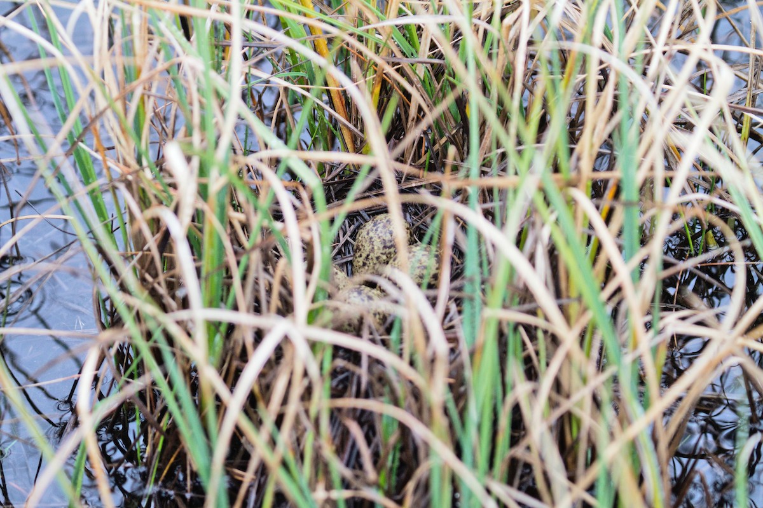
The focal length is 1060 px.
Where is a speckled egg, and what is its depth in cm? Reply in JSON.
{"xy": [376, 245], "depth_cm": 73.9}
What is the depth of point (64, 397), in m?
0.684
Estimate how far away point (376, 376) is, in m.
0.581
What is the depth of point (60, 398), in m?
0.683
